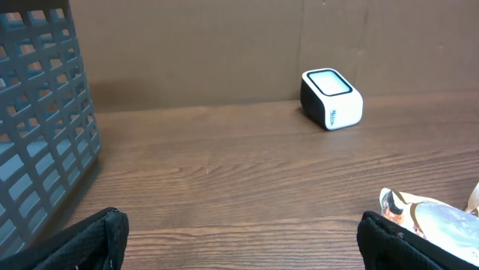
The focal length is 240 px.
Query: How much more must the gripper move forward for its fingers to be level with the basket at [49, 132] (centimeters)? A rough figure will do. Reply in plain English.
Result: The approach depth from the fingertips to the basket at [49, 132] is about 17 cm.
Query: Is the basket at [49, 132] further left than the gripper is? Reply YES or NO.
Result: YES.
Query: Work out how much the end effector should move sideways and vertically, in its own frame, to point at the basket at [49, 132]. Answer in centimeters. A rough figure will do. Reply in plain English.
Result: In the end effector's frame, pointing the fingers straight at the basket at [49, 132] calls for a shift of 21 cm left and 4 cm down.
